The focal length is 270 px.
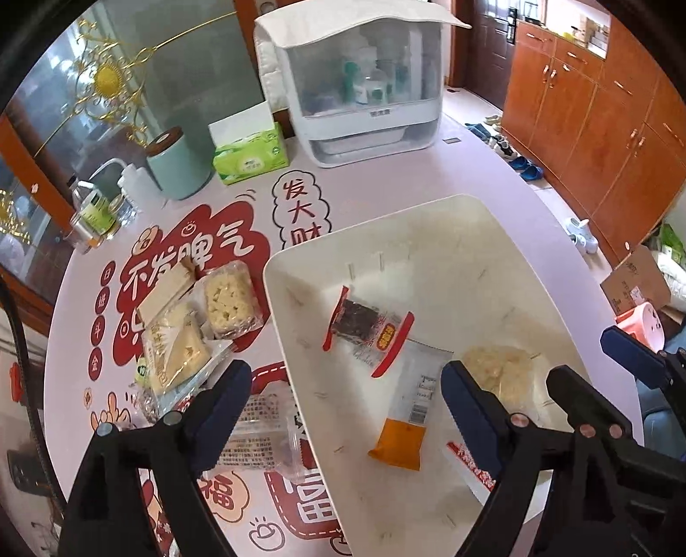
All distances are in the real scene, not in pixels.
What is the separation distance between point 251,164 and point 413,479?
523mm

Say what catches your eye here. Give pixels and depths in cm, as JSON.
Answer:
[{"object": "tablecloth", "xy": [189, 250], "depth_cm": 39.5}]

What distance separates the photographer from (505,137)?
1577 mm

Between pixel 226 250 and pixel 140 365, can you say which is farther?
pixel 226 250

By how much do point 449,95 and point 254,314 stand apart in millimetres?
2910

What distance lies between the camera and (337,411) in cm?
24.8

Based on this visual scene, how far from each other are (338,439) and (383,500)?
83 millimetres

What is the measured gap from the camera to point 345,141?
407mm

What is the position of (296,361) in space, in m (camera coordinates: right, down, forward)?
(-0.040, 0.071, 0.219)

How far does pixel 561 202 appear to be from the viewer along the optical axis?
1.282 meters

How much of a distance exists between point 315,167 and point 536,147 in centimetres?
180.7

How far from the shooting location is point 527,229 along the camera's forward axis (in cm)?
33.9

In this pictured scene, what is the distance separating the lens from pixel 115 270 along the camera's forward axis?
1.341 feet

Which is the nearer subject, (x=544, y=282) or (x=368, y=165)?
(x=544, y=282)

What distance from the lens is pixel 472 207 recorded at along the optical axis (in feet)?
0.885

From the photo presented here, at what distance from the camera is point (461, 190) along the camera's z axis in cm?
39.0

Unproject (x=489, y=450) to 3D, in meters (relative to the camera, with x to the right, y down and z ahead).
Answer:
(0.045, 0.052, 0.061)

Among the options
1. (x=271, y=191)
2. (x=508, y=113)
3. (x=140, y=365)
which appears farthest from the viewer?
(x=508, y=113)
